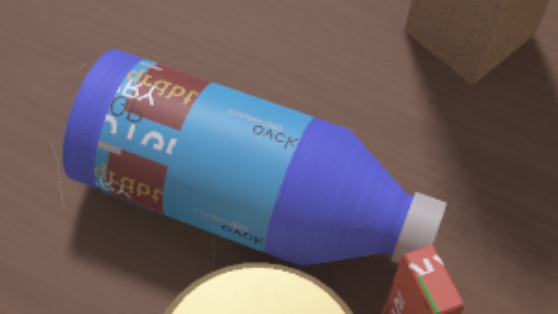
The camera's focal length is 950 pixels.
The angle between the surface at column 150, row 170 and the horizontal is 56 deg.
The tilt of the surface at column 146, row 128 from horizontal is 25 deg.
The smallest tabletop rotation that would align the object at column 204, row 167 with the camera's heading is 73 deg.
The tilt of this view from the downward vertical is 31 deg.
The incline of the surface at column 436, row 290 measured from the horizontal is 1 deg.
